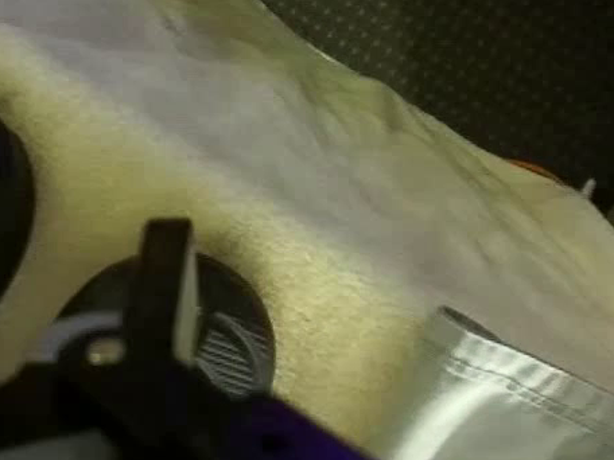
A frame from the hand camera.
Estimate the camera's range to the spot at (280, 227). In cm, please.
approximately 37.3 centimeters
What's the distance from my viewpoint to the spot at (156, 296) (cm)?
approximately 13.1 centimeters
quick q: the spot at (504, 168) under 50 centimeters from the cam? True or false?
false
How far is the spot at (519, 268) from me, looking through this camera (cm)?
approximately 52.1 centimeters
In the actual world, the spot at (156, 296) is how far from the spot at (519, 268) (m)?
approximately 0.411 meters
